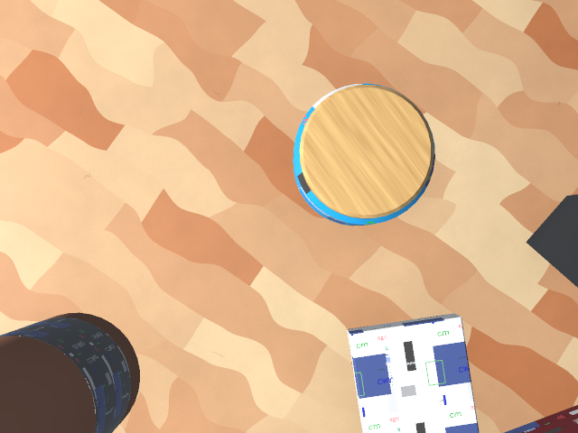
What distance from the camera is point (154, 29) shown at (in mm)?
682

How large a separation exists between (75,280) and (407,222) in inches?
9.13

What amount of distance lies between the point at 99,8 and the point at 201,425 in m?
0.296

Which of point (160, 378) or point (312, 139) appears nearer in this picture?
point (312, 139)

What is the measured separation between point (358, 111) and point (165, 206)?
0.571 feet

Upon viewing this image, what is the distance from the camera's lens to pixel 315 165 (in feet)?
1.873

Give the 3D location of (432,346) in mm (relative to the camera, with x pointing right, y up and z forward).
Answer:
(94, -86, 647)

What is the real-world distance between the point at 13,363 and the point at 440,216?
33.2cm

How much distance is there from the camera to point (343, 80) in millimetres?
681

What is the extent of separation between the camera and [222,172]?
680 millimetres

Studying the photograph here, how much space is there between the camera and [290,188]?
2.230ft

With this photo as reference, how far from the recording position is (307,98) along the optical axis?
26.80 inches

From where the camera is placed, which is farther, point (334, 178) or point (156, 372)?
point (156, 372)

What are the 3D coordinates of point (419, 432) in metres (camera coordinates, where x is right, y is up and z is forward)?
(0.085, -0.142, 0.646)

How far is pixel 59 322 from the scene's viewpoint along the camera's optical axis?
60.6 centimetres

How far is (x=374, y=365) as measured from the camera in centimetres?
64.7
